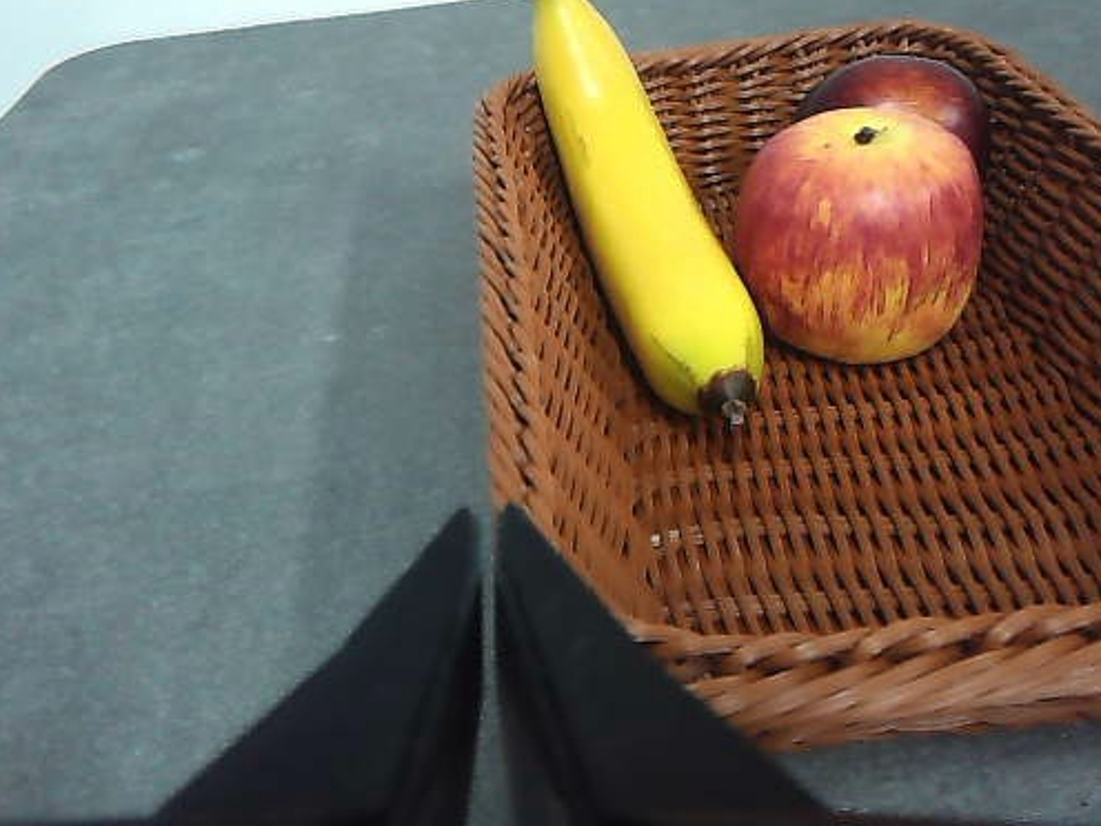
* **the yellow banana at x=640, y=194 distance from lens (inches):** 12.7
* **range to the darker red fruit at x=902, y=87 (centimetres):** 32.8
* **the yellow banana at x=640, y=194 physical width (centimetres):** 3.8
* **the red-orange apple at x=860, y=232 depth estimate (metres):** 0.277
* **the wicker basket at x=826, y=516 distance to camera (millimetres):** 264
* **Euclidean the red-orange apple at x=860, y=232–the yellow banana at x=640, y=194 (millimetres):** 72
